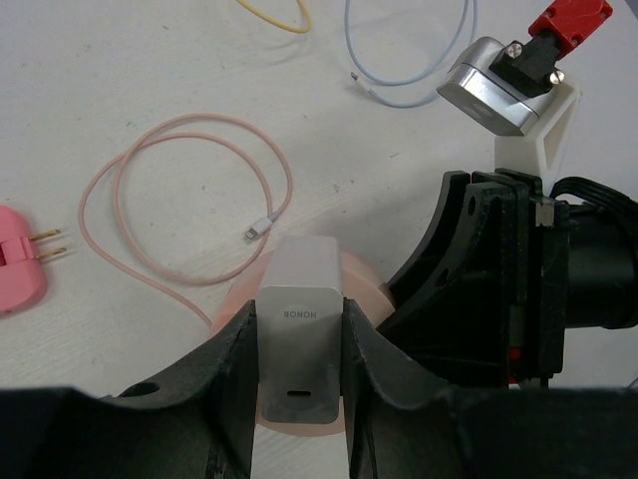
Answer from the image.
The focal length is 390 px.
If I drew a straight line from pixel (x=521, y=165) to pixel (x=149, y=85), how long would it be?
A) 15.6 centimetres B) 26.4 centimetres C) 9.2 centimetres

B

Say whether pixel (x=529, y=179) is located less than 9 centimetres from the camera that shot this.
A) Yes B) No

B

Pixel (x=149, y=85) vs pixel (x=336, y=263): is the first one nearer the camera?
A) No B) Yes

A

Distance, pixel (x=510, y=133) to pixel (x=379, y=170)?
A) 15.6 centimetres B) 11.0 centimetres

A

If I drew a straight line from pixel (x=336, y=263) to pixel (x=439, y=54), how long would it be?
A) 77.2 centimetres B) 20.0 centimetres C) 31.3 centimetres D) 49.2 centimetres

C

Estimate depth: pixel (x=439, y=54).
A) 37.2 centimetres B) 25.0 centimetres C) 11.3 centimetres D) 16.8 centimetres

A

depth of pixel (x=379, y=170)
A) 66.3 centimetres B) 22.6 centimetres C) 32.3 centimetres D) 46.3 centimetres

C

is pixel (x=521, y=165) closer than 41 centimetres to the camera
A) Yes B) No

A

